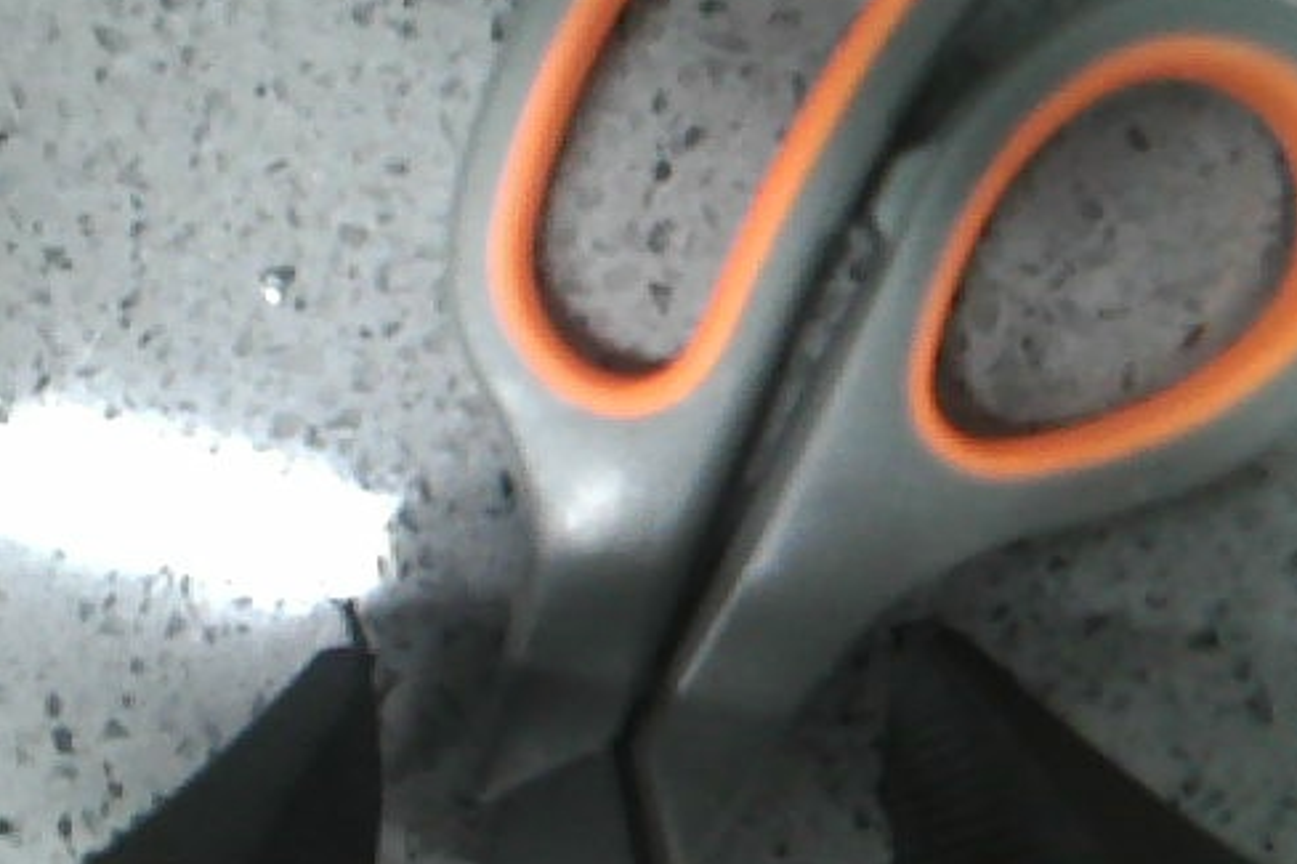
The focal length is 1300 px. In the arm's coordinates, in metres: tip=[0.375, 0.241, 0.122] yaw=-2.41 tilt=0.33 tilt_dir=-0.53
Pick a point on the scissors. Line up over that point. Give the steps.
Scissors: at (668, 652)
Where the gripper would land: (653, 732)
Error right in the picture ≈ 0.002 m
Error up in the picture ≈ 0.008 m
Picture right, in the arm's axes = (cos(yaw), sin(yaw)) = (cos(-2.41), sin(-2.41)) = (-0.744, -0.668)
Picture up, in the arm's axes = (-sin(yaw), cos(yaw)) = (0.668, -0.744)
Move = error right × picture right + error up × picture up = 0.002 × (-0.744, -0.668) + 0.008 × (0.668, -0.744) = (0.004, -0.007) m
New position = tip + move = (0.375, 0.241) + (0.004, -0.007) = (0.379, 0.234) m
Length of the move = √(0.004² + (-0.007)²) = 0.008 m
Lined up before moving (within 0.02 m)? 0.008 < 0.02, so yes
